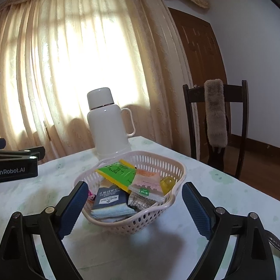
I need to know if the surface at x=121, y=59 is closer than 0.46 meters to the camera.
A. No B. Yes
A

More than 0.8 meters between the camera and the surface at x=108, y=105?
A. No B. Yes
A

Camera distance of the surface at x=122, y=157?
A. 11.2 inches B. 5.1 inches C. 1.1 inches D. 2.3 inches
A

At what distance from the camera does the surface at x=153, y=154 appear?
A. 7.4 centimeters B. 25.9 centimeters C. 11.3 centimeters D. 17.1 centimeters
B

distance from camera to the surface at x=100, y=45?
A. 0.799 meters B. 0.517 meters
A

